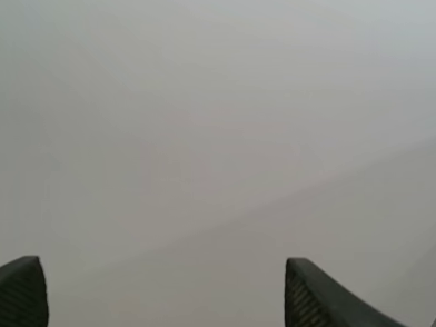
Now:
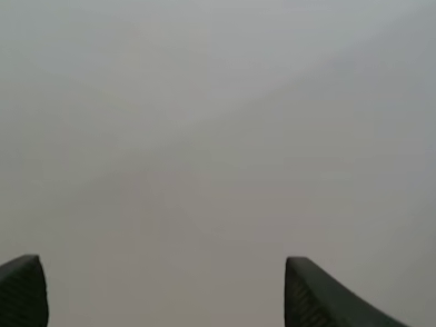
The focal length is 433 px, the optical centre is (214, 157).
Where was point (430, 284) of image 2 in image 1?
out of view
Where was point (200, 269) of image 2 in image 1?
out of view
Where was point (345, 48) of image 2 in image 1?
[252, 197]
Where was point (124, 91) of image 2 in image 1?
[6, 227]
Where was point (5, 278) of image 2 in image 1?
on the gripper
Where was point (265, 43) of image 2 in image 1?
[167, 189]
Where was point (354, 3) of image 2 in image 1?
[266, 156]
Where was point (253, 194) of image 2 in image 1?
[147, 320]
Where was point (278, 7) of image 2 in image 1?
[185, 154]
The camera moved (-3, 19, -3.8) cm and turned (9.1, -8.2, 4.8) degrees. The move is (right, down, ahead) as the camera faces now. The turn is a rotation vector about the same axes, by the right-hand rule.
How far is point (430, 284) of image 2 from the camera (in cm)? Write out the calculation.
Same point in image 1: out of view, so can't triangulate
Estimated depth ≈ 46.8 cm
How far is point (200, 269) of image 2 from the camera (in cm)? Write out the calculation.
Same point in image 1: out of view, so can't triangulate
Estimated depth ≈ 44.8 cm
